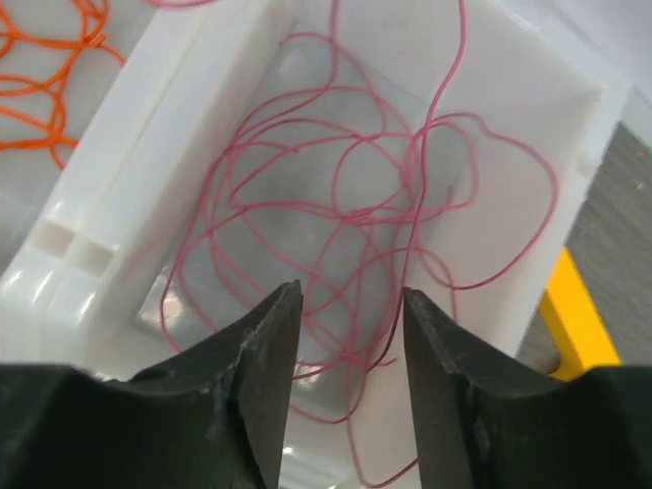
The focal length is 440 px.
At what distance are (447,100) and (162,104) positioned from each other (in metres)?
0.116

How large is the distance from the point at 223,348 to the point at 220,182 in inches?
4.22

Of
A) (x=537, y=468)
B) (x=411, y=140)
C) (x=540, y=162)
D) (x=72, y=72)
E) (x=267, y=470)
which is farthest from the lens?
(x=411, y=140)

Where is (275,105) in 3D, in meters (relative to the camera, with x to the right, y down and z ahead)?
(-0.021, -0.059, 0.190)

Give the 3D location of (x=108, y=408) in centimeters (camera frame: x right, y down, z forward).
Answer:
(-2.1, 1.6, 4.4)

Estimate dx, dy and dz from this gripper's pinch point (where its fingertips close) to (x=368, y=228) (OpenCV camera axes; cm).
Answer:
(1.1, -2.4, 4.9)

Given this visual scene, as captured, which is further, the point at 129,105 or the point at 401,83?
the point at 401,83

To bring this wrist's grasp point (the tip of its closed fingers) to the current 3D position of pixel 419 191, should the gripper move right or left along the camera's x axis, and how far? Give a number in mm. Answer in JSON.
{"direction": "right", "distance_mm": 35}

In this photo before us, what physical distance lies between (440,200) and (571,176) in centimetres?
7.4

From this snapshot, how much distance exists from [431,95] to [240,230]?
98 millimetres

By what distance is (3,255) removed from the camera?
0.171 meters

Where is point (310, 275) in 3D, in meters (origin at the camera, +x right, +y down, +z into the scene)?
(-0.006, 0.014, 0.193)

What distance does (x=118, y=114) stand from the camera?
109mm

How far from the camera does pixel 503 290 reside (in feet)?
0.439

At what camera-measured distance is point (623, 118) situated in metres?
0.243

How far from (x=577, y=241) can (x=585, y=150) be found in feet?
0.349

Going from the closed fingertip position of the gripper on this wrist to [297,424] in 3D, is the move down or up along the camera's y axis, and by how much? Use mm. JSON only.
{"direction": "down", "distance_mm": 55}

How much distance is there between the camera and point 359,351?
0.196 metres

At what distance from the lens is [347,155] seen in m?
0.196

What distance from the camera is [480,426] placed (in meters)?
0.058

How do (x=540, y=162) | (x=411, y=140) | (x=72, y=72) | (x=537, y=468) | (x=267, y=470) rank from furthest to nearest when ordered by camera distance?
(x=411, y=140), (x=72, y=72), (x=540, y=162), (x=267, y=470), (x=537, y=468)

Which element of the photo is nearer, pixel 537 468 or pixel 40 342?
pixel 537 468

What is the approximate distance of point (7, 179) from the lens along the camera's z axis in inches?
6.74

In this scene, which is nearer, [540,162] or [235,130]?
[540,162]

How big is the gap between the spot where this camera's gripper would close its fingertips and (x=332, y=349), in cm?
5.5

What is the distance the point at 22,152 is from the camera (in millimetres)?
172

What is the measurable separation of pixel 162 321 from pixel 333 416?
0.084m
